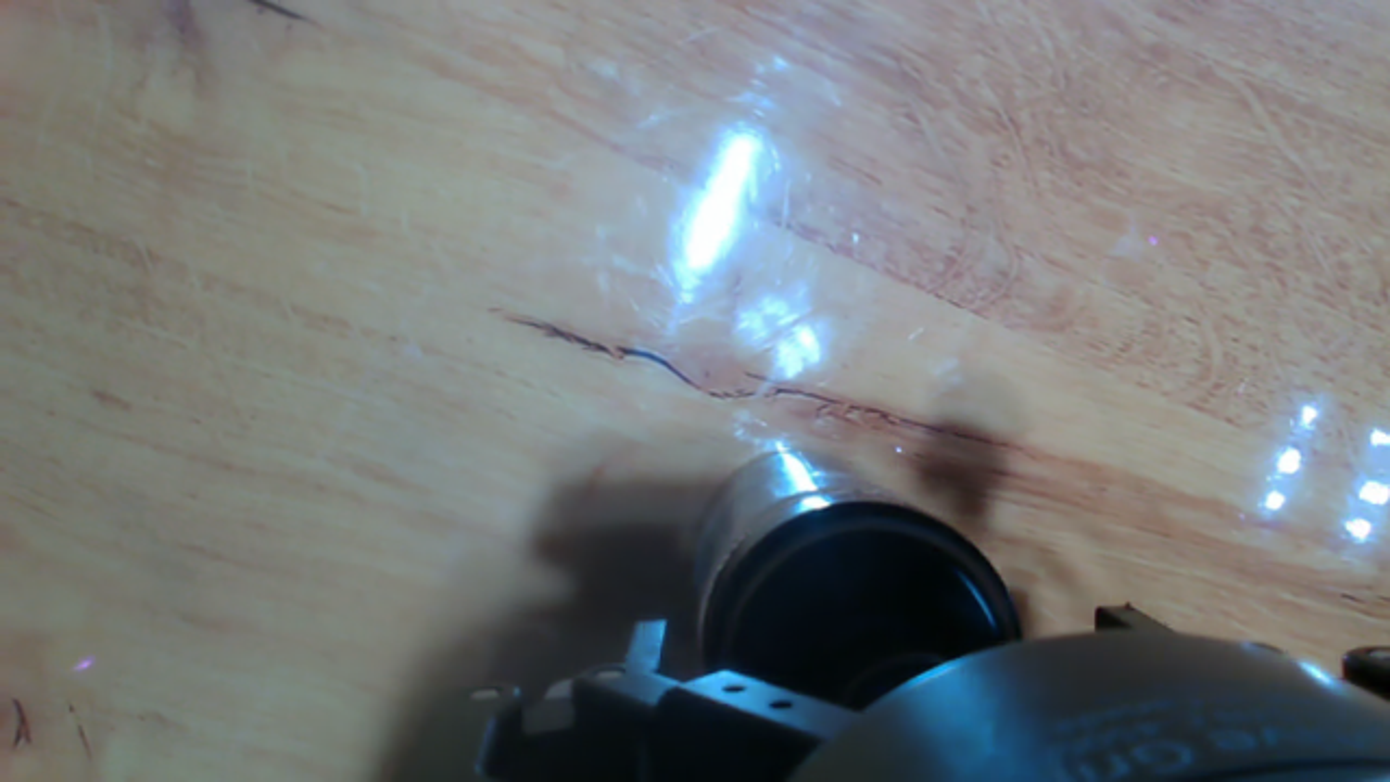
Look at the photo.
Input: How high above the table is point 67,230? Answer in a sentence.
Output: It's 0 millimeters up.
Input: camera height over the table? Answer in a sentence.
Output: The camera is at 303 millimeters.
